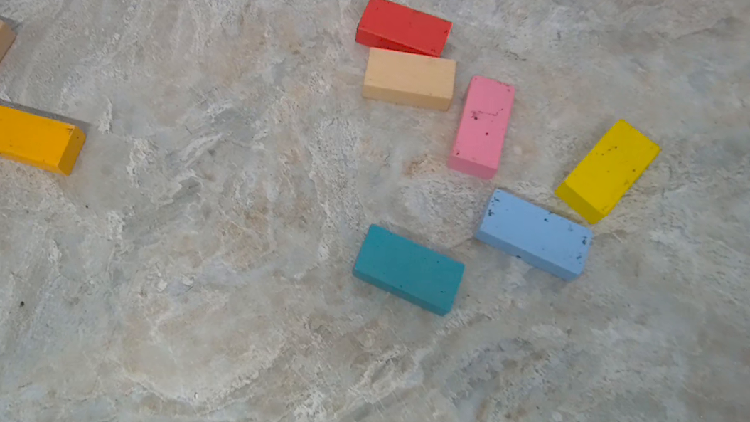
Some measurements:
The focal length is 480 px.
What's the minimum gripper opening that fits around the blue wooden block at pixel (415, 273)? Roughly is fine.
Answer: About 32 millimetres.
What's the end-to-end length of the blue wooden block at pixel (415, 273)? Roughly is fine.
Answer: About 61 millimetres.
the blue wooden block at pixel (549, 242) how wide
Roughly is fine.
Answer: About 32 millimetres.
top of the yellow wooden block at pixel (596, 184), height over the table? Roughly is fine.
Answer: About 15 millimetres.
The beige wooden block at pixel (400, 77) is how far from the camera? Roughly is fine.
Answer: About 325 millimetres.
